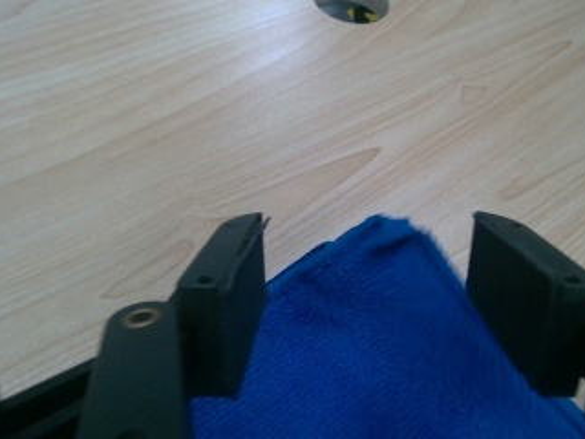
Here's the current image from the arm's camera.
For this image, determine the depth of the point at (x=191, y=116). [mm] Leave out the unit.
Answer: 193
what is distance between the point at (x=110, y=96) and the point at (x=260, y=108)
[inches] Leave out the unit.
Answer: 2.8
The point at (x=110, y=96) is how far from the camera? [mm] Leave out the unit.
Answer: 195
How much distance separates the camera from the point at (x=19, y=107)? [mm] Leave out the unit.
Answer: 188
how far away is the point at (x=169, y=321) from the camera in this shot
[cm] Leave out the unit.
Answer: 6.8
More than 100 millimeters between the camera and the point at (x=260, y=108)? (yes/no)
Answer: yes
